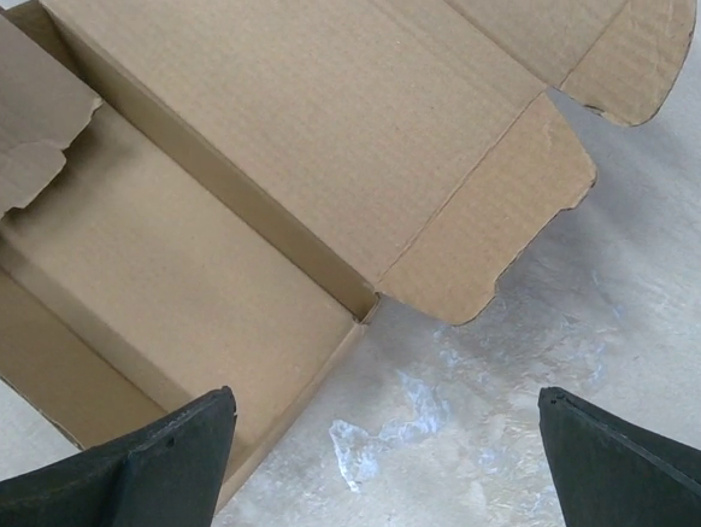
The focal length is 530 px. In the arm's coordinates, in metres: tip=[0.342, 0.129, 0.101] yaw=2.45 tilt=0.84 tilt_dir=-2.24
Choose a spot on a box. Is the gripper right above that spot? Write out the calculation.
Box: at (152, 241)
Going straight down, the gripper lands at: (394, 355)
Error right in the picture ≈ -0.112 m
Error up in the picture ≈ 0.052 m
Picture right, in the arm's axes = (cos(yaw), sin(yaw)) = (cos(2.45), sin(2.45)) = (-0.770, 0.638)
Picture up, in the arm's axes = (-sin(yaw), cos(yaw)) = (-0.638, -0.770)
Move = error right × picture right + error up × picture up = -0.112 × (-0.770, 0.638) + 0.052 × (-0.638, -0.770) = (0.053, -0.111) m
Target = tip + move = (0.342, 0.129) + (0.053, -0.111) = (0.395, 0.018) m
Distance to move = √(0.053² + (-0.111)²) = 0.123 m
Lined up (within 0.02 m)? 0.123 ≥ 0.02, so no
